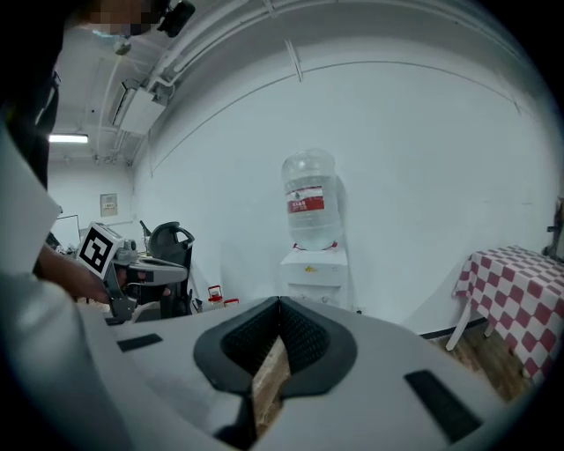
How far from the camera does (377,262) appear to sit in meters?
0.662

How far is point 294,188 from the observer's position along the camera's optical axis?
561mm

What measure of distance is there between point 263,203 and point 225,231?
16.72 inches

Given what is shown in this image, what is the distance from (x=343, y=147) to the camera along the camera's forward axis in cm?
64.7

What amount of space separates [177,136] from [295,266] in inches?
75.91

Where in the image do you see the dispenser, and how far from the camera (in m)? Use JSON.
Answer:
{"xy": [315, 270], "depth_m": 0.525}

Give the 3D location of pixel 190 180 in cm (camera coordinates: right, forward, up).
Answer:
(-91.7, 113.9, 47.1)

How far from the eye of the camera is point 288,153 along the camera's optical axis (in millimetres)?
766

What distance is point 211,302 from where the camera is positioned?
871 mm

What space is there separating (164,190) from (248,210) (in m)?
1.438

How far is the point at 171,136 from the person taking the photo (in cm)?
122.5

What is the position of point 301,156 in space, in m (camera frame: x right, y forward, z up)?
(0.081, 0.528, 0.304)

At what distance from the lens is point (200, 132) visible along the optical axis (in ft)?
3.360

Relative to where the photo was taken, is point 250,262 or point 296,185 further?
point 250,262

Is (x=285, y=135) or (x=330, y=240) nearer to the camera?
(x=330, y=240)

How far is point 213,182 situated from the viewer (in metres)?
1.021

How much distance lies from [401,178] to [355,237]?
1.365 ft

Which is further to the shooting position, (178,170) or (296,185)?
(178,170)
